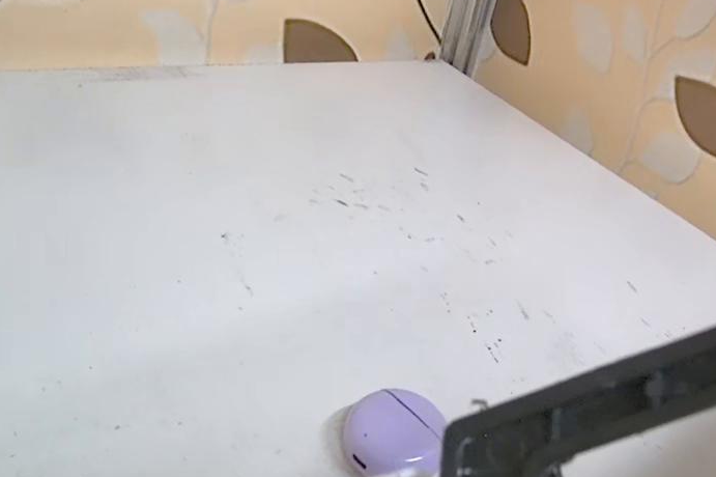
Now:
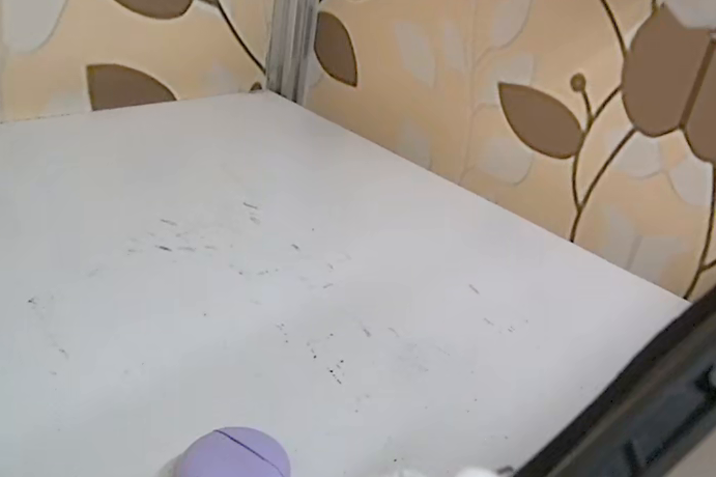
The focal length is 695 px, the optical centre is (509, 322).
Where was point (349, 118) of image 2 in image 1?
[516, 97]
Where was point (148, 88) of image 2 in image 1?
[335, 47]
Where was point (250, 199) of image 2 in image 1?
[421, 165]
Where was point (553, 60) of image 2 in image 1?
out of view
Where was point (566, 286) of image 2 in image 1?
out of view
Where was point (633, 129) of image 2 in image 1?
out of view
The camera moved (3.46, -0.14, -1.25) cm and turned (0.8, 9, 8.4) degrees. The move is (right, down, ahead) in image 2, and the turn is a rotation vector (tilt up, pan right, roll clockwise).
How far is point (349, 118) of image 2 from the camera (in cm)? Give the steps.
Same point in image 1: (516, 97)
Lens distortion: small, but non-square pixels can throw off triangulation
Depth ≈ 86.0 cm
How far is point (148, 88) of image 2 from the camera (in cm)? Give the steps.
Same point in image 1: (335, 47)
Lens distortion: small, but non-square pixels can throw off triangulation
Depth ≈ 70.6 cm
